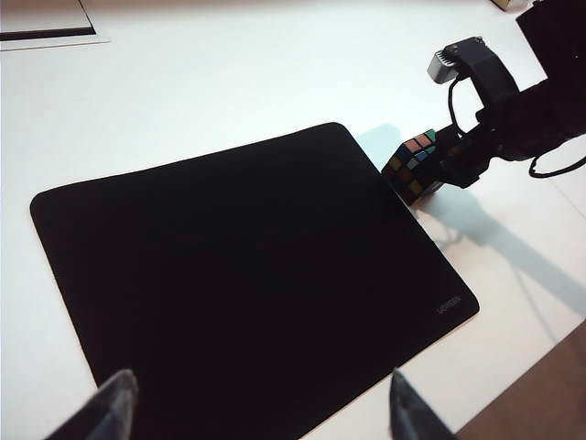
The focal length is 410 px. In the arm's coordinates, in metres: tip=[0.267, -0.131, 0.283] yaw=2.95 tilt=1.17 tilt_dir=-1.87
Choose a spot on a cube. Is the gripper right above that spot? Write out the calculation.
Cube: pixel (412, 167)
Going straight down, the gripper lands: below the image
Gap right in the image ≈ 0.188 m
Gap up in the image ≈ 0.312 m
Image right, in the arm's axes = (cos(yaw), sin(yaw)) = (cos(2.95), sin(2.95)) = (-0.982, 0.190)
Image up, in the arm's axes = (-sin(yaw), cos(yaw)) = (-0.190, -0.982)
Move = gap right × image right + gap up × image up = 0.188 × (-0.982, 0.190) + 0.312 × (-0.190, -0.982) = (-0.244, -0.271) m
Target = tip + move = (0.267, -0.131) + (-0.244, -0.271) = (0.023, -0.402) m
Distance to move = √((-0.244)² + (-0.271)²) = 0.365 m
Lined up (within 0.02 m)? 0.365 ≥ 0.02, so no
